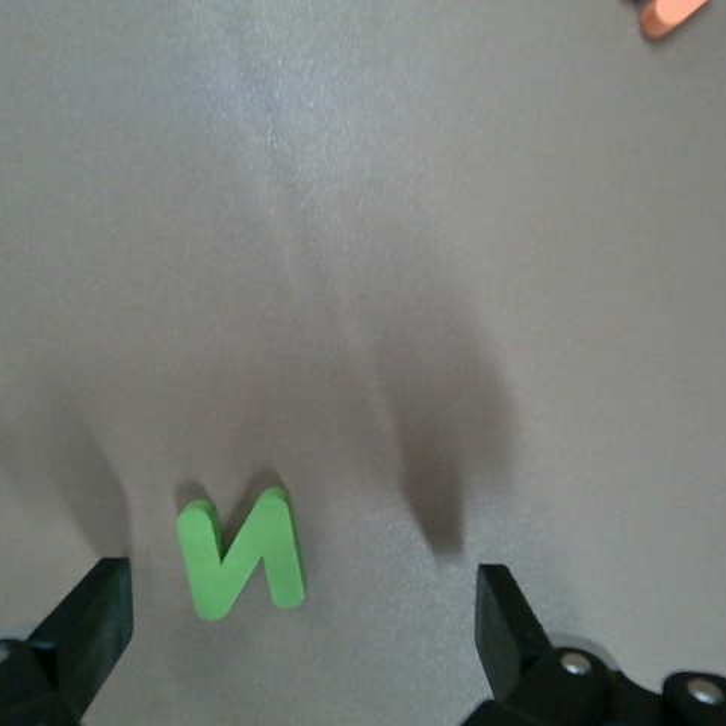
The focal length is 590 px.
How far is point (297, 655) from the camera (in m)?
0.167
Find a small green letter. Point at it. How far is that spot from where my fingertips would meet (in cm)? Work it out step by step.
Where the fingertips would meet: pixel (305, 591), depth: about 16.4 cm
Small green letter: pixel (218, 573), depth: about 15.6 cm
Forward = object depth - fingertip depth = 15.6 - 16.4 = -0.8 cm
Right of the fingertips: about -2.3 cm
Down from the fingertips: about -0.8 cm
Distance = sqrt(forward^2 + right^2 + down^2) = sqrt((-0.8)^2 + (-2.3)^2 + (-0.8)^2) = 2.6 cm
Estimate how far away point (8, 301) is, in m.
0.149
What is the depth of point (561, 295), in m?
0.154
